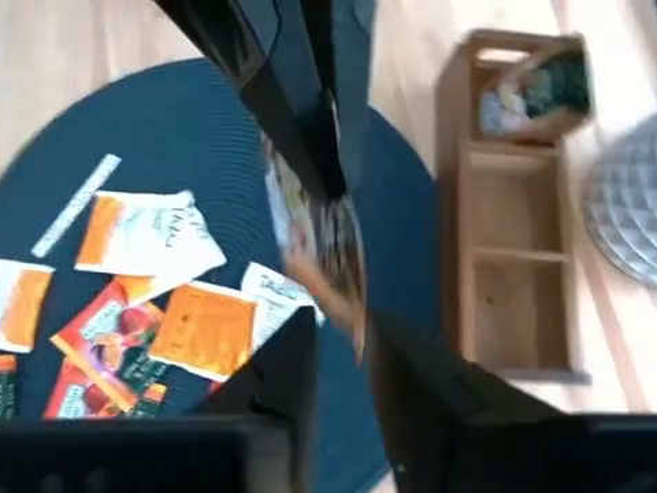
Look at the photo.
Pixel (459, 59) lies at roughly 33.8 cm from the camera.
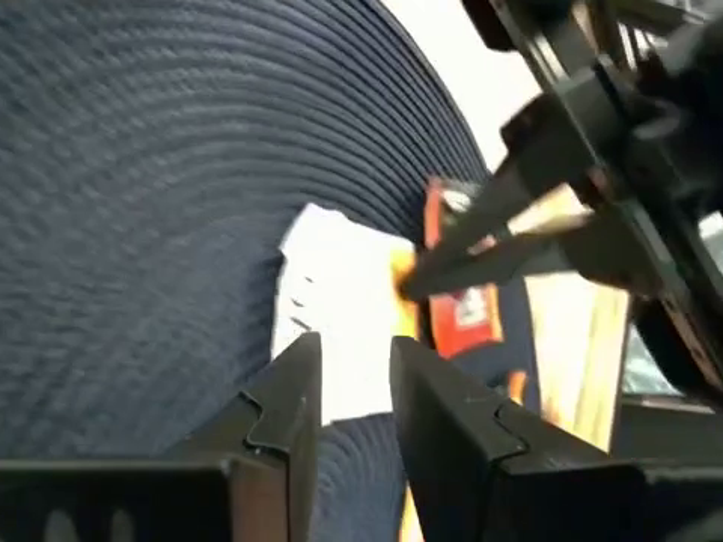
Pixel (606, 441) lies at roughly 41.7 cm from the camera.
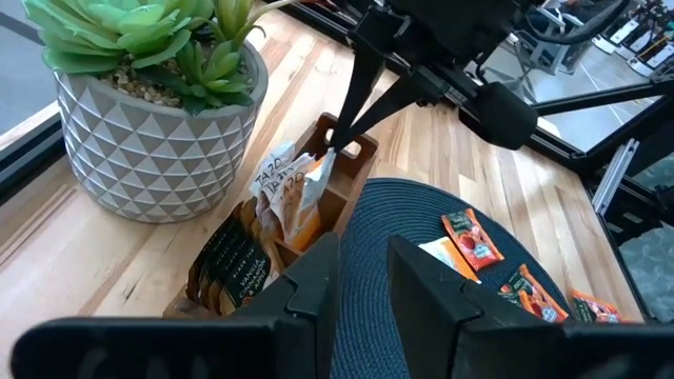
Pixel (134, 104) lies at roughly 18.5 cm from the camera.
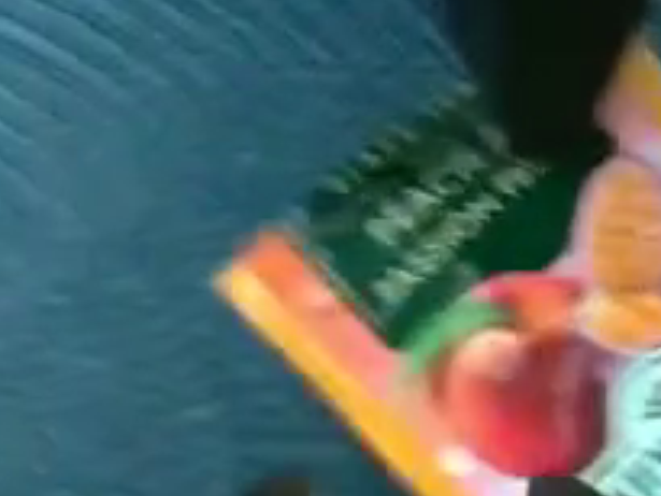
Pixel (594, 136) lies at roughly 14.9 cm from the camera.
